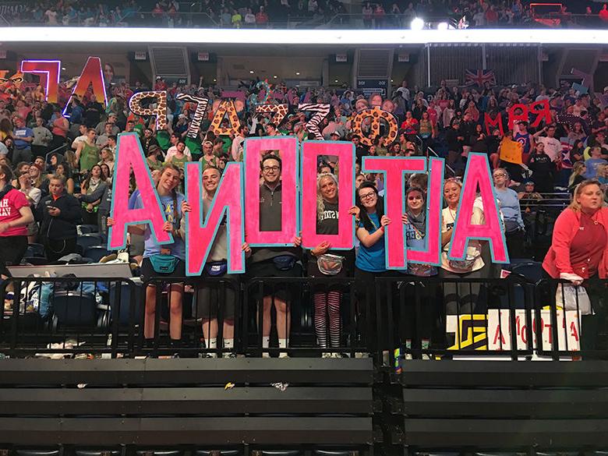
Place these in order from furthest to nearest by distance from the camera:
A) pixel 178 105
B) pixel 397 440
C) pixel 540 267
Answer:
1. pixel 178 105
2. pixel 540 267
3. pixel 397 440

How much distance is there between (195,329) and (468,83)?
869 inches

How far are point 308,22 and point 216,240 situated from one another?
18908mm

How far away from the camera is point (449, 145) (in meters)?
13.0

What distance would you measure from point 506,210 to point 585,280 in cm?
319

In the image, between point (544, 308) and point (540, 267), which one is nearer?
point (544, 308)

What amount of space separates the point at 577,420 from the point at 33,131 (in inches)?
502

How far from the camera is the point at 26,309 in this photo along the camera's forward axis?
529 cm

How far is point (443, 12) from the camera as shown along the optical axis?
77.3 ft

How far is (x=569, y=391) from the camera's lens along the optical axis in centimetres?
448

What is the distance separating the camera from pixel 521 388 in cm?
452

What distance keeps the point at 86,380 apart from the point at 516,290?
4575mm

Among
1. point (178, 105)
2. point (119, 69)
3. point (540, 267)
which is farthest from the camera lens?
point (119, 69)

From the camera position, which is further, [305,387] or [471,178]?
[471,178]

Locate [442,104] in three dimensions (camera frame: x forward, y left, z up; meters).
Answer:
(16.48, -4.43, 3.97)

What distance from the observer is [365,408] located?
174 inches

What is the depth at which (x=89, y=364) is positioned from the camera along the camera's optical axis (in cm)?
453

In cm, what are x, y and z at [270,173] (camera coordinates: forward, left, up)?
(517, 34, 55)

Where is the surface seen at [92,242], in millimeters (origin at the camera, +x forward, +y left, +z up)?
(8562, 3520, -233)

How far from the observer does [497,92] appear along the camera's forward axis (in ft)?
65.7

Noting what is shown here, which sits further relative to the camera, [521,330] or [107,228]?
[107,228]

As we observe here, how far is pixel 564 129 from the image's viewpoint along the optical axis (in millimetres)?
13367

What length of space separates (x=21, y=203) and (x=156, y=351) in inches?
132
